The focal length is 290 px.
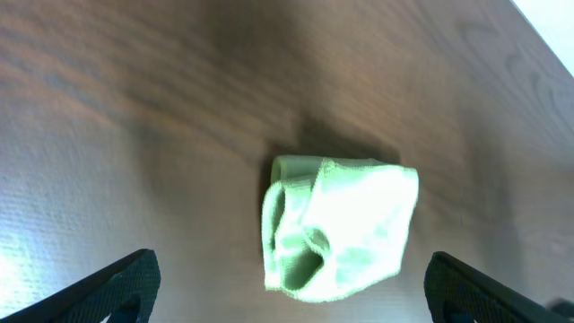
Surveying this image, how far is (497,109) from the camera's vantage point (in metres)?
0.428

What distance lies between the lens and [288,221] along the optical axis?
19.3 cm

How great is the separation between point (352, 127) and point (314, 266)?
0.138m

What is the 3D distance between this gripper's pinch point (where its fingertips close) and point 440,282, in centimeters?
4.7

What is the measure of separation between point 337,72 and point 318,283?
0.594 ft

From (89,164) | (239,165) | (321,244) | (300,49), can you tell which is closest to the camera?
(89,164)

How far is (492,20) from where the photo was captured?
410mm

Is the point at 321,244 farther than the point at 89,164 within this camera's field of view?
Yes

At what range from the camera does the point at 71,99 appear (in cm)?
16.8

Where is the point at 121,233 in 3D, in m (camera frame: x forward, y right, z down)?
(0.185, -0.107, 0.046)

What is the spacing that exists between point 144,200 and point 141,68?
8.5 centimetres

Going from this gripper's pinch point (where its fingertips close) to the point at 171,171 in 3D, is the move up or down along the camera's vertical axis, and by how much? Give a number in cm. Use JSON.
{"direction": "up", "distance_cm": 2.7}

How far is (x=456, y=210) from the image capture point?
383 mm

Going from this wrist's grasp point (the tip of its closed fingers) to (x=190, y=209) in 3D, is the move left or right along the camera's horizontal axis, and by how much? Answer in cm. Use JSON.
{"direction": "left", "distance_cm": 6.9}

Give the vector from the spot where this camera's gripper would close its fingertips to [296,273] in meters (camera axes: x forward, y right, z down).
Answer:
(0.107, 0.006, 0.044)

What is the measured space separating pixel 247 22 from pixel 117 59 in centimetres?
9.6

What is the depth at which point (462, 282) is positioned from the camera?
0.073 m

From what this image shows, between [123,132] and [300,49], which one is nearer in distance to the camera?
[123,132]

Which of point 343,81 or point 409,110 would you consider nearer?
point 343,81

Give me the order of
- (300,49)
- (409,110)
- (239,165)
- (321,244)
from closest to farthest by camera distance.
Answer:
(321,244) < (239,165) < (300,49) < (409,110)

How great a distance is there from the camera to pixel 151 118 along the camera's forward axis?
19.0 cm

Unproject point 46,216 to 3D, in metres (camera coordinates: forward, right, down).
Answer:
(0.165, -0.139, 0.031)

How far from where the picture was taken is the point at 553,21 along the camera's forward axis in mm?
486

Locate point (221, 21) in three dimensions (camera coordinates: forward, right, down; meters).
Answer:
(0.210, -0.050, -0.102)

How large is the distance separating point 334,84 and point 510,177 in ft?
1.249

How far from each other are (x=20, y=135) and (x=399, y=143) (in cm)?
31.2

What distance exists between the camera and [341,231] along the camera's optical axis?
22.2cm
